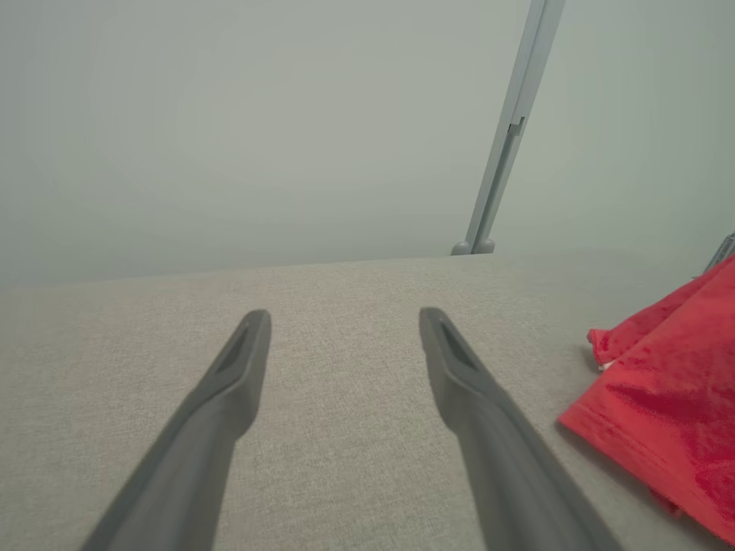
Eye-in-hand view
the spot at pixel (276, 115)-the spot at pixel (80, 521) closer to camera: The spot at pixel (80, 521)
depth margin the spot at pixel (219, 86) over the spot at pixel (247, 484): 39cm
sensor-to-spot at pixel (426, 529) distance: 19cm
